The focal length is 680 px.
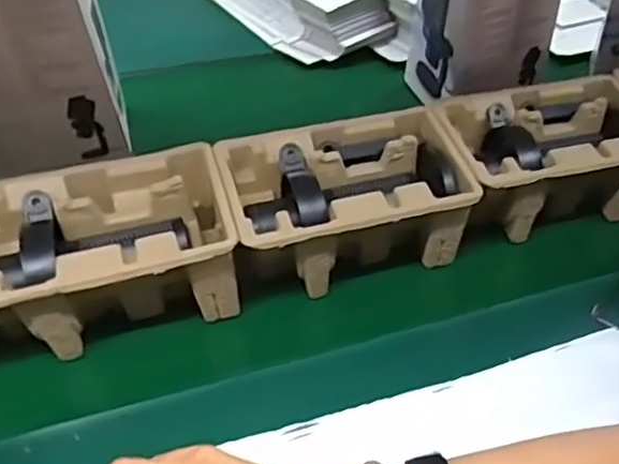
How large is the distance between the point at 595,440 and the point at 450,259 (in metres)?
0.34

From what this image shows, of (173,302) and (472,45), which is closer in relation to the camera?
(173,302)

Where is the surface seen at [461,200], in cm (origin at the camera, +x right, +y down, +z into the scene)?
(14.1, -2.9, 61.6)

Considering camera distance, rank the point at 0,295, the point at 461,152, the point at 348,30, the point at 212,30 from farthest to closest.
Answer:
the point at 212,30 > the point at 348,30 > the point at 461,152 > the point at 0,295

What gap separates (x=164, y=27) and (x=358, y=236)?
56.9 cm

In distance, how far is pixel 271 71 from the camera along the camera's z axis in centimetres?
99.1

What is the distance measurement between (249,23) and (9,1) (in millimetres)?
397

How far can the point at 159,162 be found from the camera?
2.182 ft

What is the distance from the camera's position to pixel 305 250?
0.62m

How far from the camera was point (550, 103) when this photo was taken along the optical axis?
72.8 centimetres

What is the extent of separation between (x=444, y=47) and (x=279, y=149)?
0.26m

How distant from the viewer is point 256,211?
642 mm

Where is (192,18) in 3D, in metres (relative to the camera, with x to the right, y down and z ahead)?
(-0.171, -0.320, 1.063)

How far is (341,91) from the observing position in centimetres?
97.1

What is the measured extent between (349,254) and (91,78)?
0.32 meters

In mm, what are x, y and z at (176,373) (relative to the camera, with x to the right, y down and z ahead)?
(-129, 141, 693)

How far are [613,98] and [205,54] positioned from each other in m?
0.58

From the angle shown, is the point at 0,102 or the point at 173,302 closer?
the point at 173,302

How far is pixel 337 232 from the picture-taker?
60.8 cm

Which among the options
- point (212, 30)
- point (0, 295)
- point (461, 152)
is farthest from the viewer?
point (212, 30)

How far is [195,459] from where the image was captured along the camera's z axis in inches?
15.04

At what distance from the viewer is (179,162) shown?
0.67 meters

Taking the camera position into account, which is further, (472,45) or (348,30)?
(348,30)
